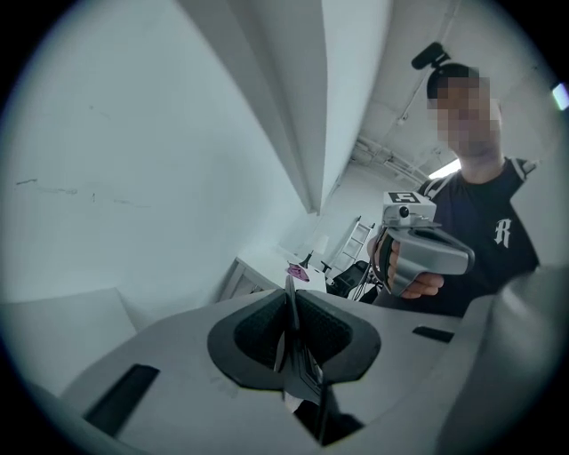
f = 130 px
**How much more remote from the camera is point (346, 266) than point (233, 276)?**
Roughly 173.1 centimeters.

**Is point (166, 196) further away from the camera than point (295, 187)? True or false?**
false

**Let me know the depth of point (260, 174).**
Roughly 50.6 centimeters from the viewpoint.

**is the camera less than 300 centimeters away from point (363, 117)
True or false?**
true

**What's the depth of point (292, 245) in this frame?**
Estimated at 218.3 centimeters.

